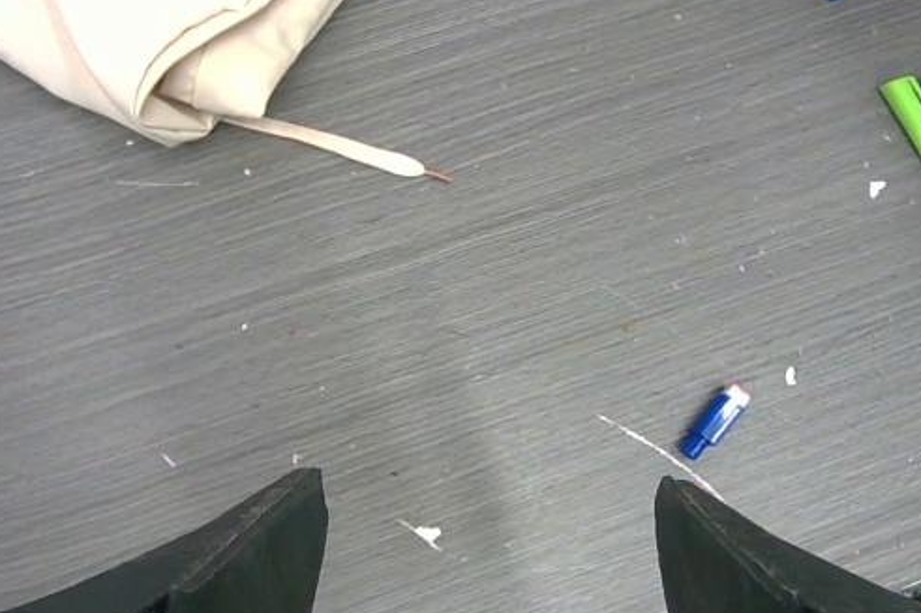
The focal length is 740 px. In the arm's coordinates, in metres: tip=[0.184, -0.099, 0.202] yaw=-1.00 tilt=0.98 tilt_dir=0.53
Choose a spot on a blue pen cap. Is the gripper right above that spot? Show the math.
Blue pen cap: at (717, 418)
Where the gripper would land: (460, 479)
Gap right in the image ~ 0.117 m
Gap up in the image ~ 0.029 m
Image right, in the arm's axes = (cos(yaw), sin(yaw)) = (cos(-1.00), sin(-1.00)) = (0.540, -0.841)
Image up, in the arm's axes = (-sin(yaw), cos(yaw)) = (0.841, 0.540)
Move = gap right * image right + gap up * image up = 0.117 * (0.540, -0.841) + 0.029 * (0.841, 0.540) = (0.088, -0.083) m
Target = tip + move = (0.184, -0.099) + (0.088, -0.083) = (0.272, -0.182) m
Length of the move = sqrt(0.088**2 + (-0.083)**2) = 0.121 m
Lined up (within 0.02 m)? 0.121 >= 0.02, so no
